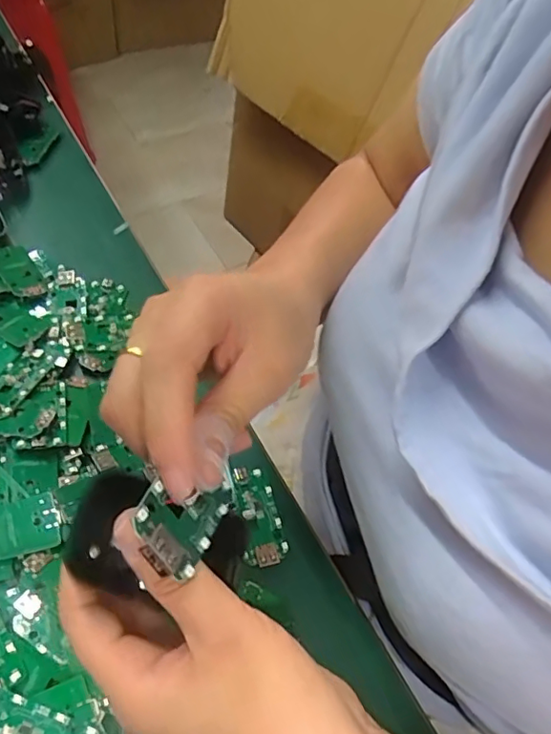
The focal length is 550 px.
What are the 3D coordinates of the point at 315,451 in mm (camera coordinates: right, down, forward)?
(24, 55, 352)

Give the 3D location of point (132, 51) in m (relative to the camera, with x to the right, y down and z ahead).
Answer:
(-0.548, -1.168, 2.132)

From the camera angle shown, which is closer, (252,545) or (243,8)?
(252,545)

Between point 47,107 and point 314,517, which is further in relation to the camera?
point 47,107

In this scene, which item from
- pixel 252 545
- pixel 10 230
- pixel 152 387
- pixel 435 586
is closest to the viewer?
pixel 152 387

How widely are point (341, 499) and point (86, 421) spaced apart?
0.557ft

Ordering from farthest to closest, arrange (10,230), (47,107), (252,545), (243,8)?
1. (243,8)
2. (47,107)
3. (10,230)
4. (252,545)

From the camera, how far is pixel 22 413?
0.331 meters

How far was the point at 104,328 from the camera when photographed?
398 mm

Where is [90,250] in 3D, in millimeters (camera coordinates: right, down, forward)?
(-158, -97, 462)

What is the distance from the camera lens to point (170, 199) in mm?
1810

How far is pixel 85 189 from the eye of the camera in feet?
1.682

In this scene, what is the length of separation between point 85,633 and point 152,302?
127 millimetres

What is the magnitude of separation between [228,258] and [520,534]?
4.545 ft

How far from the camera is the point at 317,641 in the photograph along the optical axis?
0.977 ft

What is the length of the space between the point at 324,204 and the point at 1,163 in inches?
12.09

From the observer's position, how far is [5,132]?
50.2 cm

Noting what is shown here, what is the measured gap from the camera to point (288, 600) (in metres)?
0.310

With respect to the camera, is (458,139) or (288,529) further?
(288,529)

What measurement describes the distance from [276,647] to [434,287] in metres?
0.130

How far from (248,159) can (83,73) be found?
4.931ft

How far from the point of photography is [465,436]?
20.6cm

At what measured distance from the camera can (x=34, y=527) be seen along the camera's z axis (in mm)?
283
